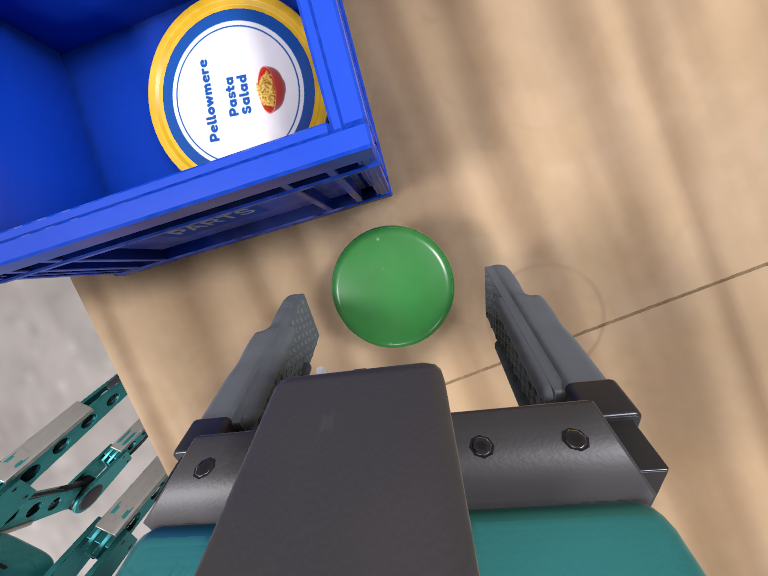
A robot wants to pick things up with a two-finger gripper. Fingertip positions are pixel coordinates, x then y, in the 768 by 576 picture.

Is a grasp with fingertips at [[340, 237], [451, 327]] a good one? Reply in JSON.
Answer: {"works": true}

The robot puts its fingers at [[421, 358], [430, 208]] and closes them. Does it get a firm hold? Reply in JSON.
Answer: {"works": true}

